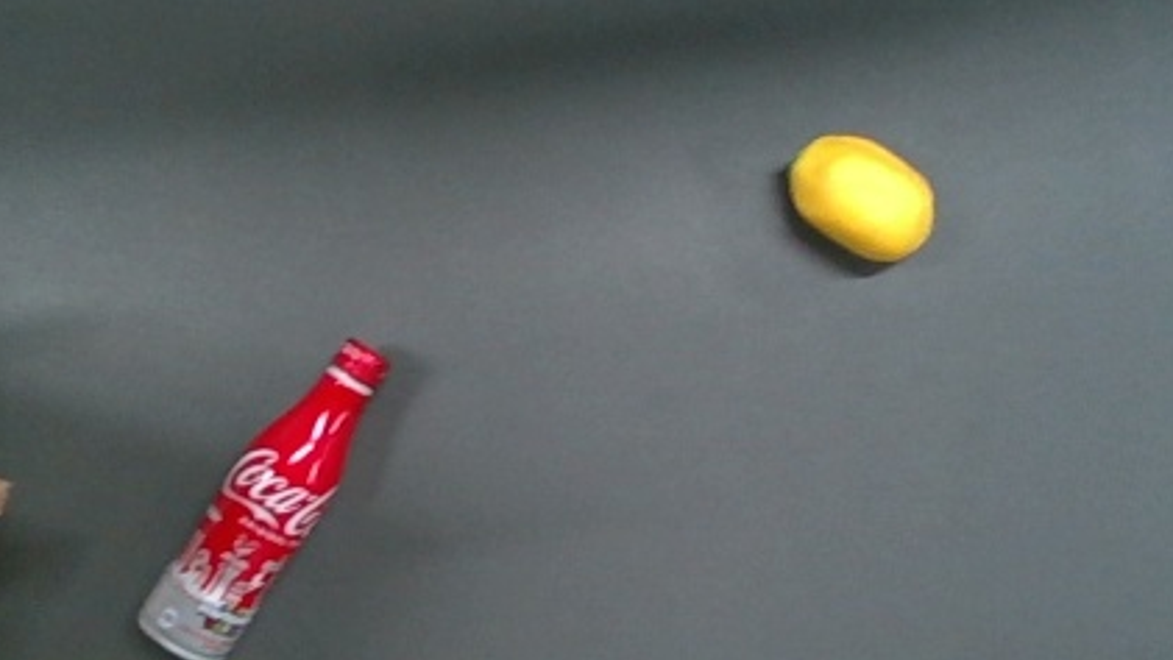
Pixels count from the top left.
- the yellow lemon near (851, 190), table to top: 4.8 cm
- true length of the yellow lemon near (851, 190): 7.6 cm
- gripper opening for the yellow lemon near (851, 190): 5.3 cm
